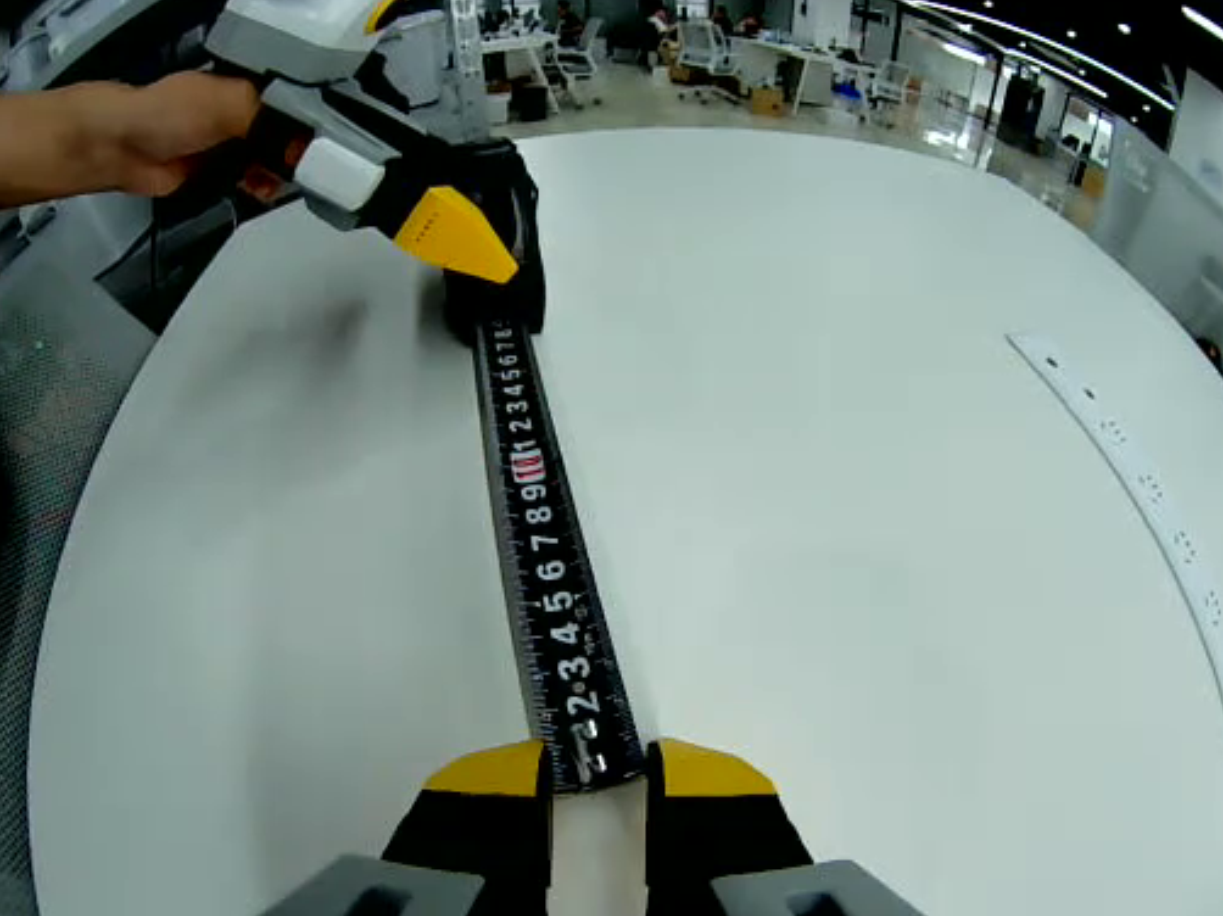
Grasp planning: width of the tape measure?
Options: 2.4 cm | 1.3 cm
2.4 cm
